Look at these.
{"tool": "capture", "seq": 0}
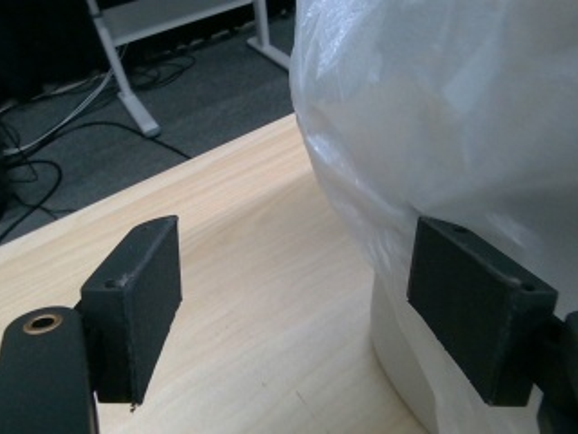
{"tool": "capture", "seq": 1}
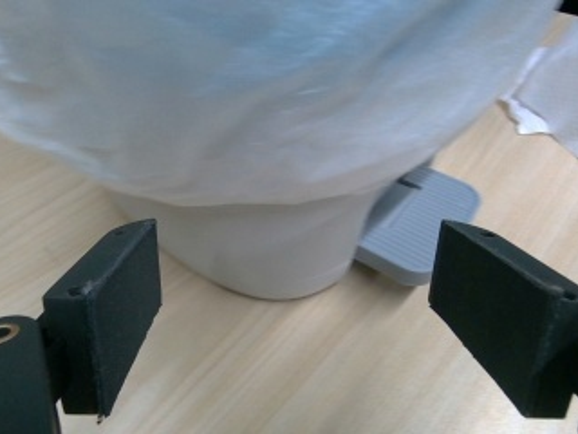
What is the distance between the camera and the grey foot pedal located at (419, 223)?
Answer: The depth is 0.18 meters.
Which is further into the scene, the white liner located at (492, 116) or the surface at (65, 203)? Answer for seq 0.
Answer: The surface at (65, 203) is more distant.
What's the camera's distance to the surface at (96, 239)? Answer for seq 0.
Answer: I'd estimate 0.32 meters.
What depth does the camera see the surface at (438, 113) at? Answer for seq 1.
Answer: Roughly 0.12 meters.
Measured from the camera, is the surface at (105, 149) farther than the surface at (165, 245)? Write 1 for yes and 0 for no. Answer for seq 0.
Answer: 1
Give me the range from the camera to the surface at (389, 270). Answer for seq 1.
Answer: Approximately 0.17 meters.
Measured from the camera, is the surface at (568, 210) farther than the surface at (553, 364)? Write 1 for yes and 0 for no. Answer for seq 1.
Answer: 1
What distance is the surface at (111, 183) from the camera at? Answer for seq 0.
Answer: 1.42 meters, roughly.
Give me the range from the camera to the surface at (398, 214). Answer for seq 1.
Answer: 0.19 meters or so.
